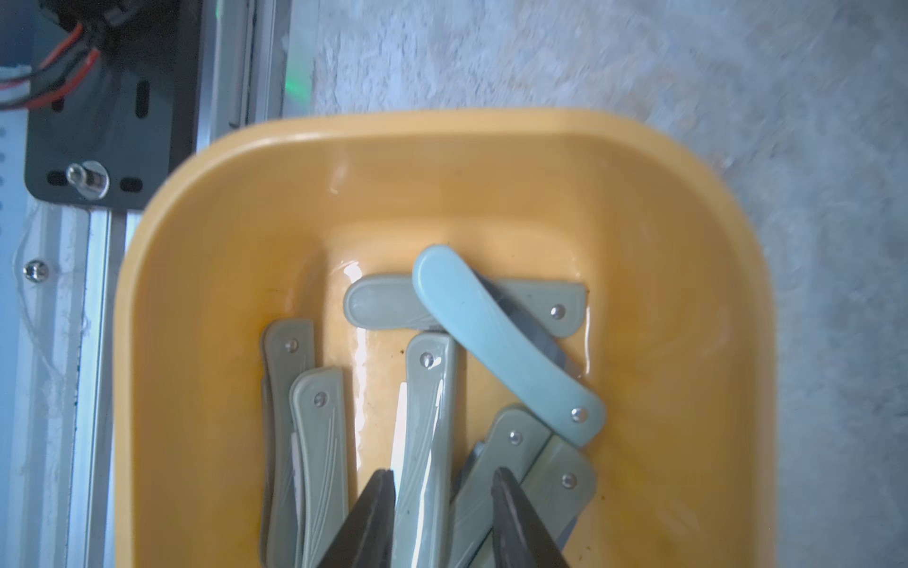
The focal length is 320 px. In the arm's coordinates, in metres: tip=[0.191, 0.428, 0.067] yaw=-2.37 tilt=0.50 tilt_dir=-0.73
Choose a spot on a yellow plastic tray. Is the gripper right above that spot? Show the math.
Yellow plastic tray: pixel (310, 204)
Spot straight below the gripper: (446, 442)
Error right in the picture: about -0.048 m
Error up in the picture: about 0.081 m
Picture right, in the arm's axes = (cos(yaw), sin(yaw)) = (cos(-2.37), sin(-2.37)) = (-0.717, -0.697)
Picture up, in the arm's axes = (-sin(yaw), cos(yaw)) = (0.697, -0.717)
Move = error right * picture right + error up * picture up = -0.048 * (-0.717, -0.697) + 0.081 * (0.697, -0.717) = (0.091, -0.025) m
Target = tip + move = (0.191, 0.428) + (0.091, -0.025) = (0.282, 0.403) m
Length of the move = sqrt(0.091^2 + (-0.025)^2) = 0.094 m
Lined up (within 0.02 m)? 0.094 >= 0.02, so no
